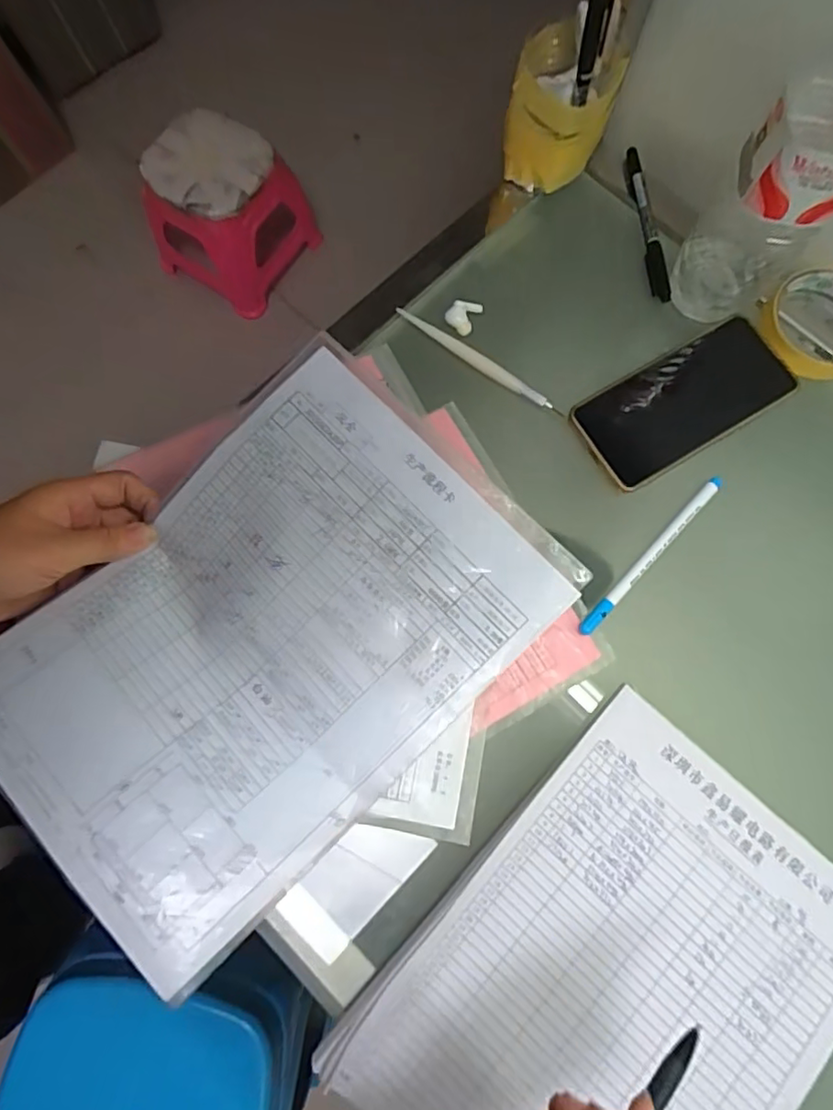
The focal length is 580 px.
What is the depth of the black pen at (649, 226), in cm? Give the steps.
Edge pixels: (629, 148), (664, 304)
Physical size parallel to the image plane ≈ 12.9 cm
Size in the image = √((664 - 629)² + (304 - 148)²) = 160 px
Distance = focal length · physical size / size in the image = 580 · 12.9 / 160 = 46.8 cm
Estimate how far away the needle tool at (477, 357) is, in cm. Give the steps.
Edge pixels: (397, 308), (557, 414)
Physical size parallel to the image plane ≈ 14.5 cm
Size in the image = √((557 - 397)² + (414 - 308)²) = 192 px
Distance = focal length · physical size / size in the image = 580 · 14.5 / 192 = 43.8 cm
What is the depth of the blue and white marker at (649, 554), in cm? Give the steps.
Edge pixels: (720, 479), (580, 634)
Physical size parallel to the image plane ≈ 14.5 cm
Size in the image = √((720 - 580)² + (634 - 479)²) = 209 px
Distance = focal length · physical size / size in the image = 580 · 14.5 / 209 = 40.2 cm
